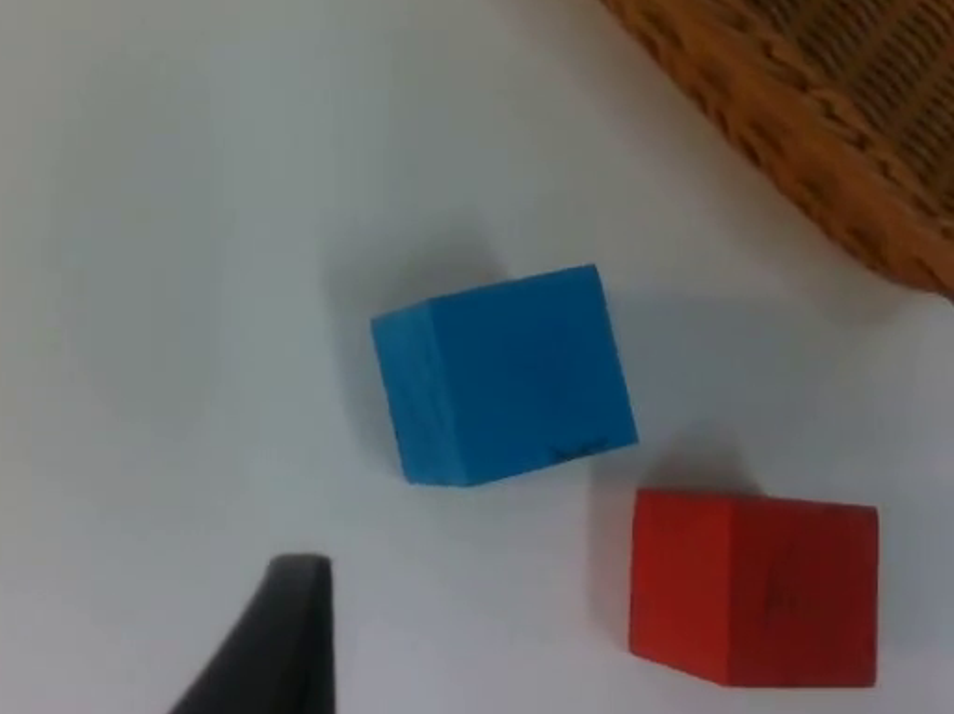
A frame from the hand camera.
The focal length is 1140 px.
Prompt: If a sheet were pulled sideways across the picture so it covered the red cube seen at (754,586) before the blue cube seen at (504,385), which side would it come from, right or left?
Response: right

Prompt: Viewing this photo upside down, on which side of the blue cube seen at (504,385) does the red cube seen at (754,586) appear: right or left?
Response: left

